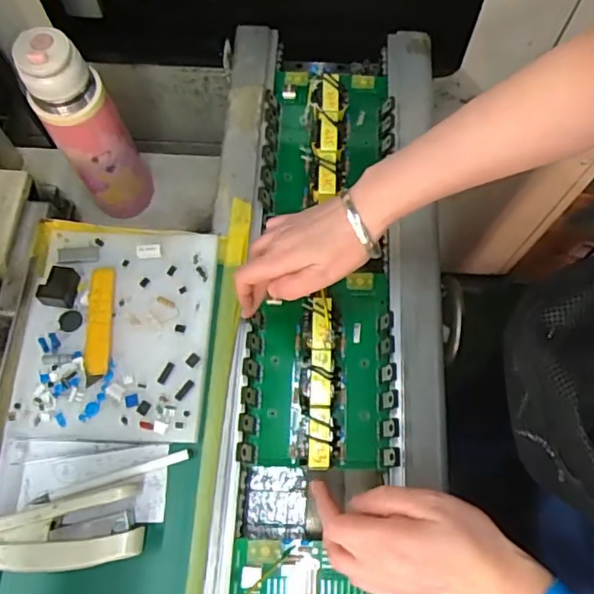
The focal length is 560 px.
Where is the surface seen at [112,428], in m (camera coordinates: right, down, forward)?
(-0.151, 0.108, 0.474)

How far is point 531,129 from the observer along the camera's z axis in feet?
1.171

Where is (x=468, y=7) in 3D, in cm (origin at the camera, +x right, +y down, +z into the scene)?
(28.6, -48.2, 91.9)

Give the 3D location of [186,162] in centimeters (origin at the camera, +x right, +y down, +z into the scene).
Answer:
(-13.6, -16.5, 69.4)

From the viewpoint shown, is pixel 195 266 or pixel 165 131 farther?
pixel 165 131

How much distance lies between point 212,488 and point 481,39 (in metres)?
0.554

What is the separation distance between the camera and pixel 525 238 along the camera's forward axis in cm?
111.1

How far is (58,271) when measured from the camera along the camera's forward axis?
1.635ft

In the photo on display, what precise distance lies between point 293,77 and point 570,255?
781mm

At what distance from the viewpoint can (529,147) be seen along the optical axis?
36.7 cm

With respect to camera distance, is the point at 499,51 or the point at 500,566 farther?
the point at 499,51

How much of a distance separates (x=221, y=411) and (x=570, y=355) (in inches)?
10.94

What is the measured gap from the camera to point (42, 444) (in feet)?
1.574

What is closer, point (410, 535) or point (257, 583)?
point (410, 535)

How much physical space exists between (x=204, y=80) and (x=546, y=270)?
2.869 feet

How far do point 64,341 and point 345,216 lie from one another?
0.268 m

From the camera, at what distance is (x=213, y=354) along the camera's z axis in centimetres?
49.4

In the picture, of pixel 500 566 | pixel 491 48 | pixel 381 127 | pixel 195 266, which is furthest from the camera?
pixel 491 48

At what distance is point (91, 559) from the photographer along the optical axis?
0.428m

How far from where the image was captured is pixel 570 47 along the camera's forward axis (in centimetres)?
34.8

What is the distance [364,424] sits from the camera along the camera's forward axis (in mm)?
487

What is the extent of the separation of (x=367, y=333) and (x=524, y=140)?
22.5cm

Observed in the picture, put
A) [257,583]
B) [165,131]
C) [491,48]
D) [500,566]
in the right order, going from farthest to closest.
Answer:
[165,131] → [491,48] → [257,583] → [500,566]
